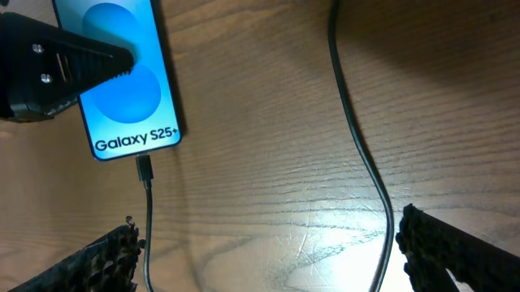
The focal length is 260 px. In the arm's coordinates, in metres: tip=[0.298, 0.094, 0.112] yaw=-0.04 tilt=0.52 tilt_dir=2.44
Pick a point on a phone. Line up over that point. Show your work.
Phone: at (127, 106)
Spot straight below the gripper: (323, 173)
Offset right in the image ~ -0.164 m
Offset up in the image ~ 0.051 m
Image right, in the arm's axes = (cos(yaw), sin(yaw)) = (cos(-0.04), sin(-0.04)) = (0.999, -0.040)
Image up, in the arm's axes = (-sin(yaw), cos(yaw)) = (0.040, 0.999)
Move = offset right * image right + offset up * image up = -0.164 * (0.999, -0.040) + 0.051 * (0.040, 0.999) = (-0.162, 0.058) m
New position = tip + move = (0.298, 0.094) + (-0.162, 0.058) = (0.136, 0.152) m
Distance to move = sqrt((-0.162)**2 + 0.058**2) = 0.172 m
Lined up to begin with (within 0.02 m)? 0.172 >= 0.02, so no
